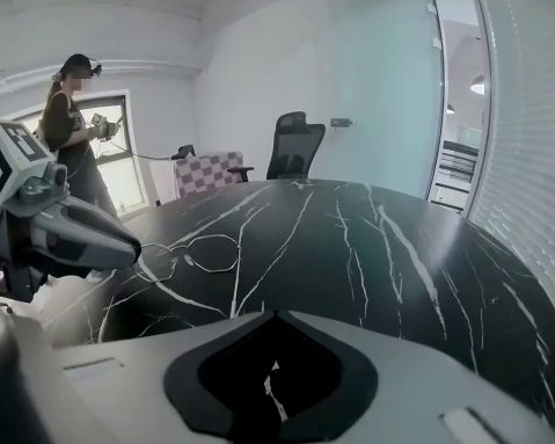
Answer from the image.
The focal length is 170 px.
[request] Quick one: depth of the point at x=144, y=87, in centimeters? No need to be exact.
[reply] ~184 cm
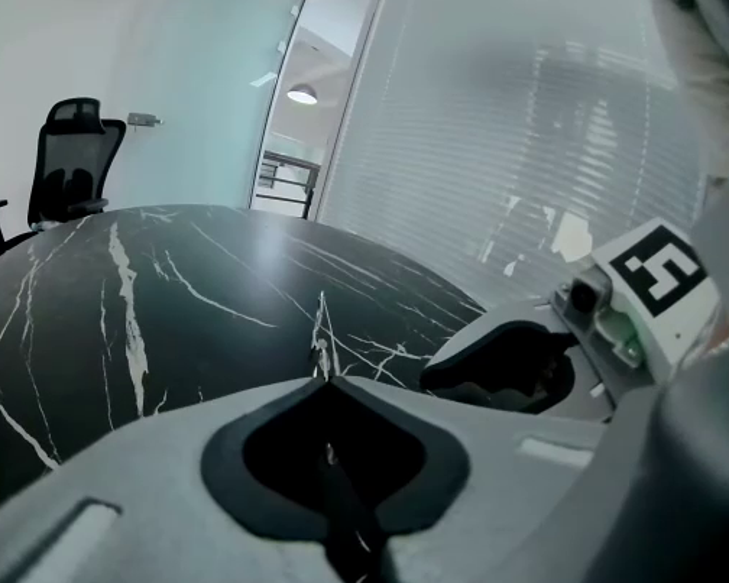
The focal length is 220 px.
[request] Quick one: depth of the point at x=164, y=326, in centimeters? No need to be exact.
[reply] ~13 cm
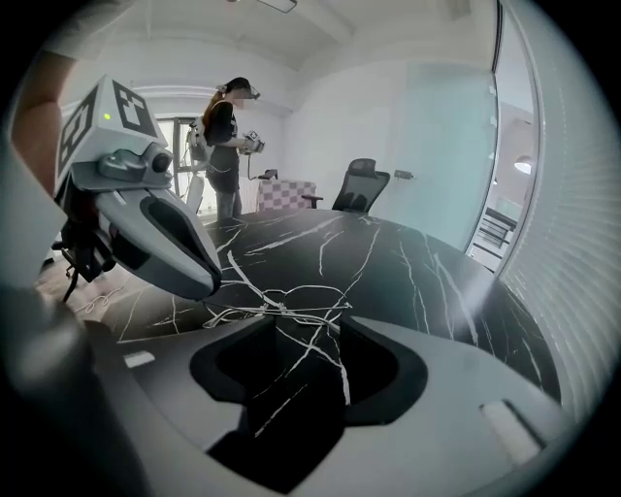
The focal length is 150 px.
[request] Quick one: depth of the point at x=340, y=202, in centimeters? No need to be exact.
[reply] ~153 cm
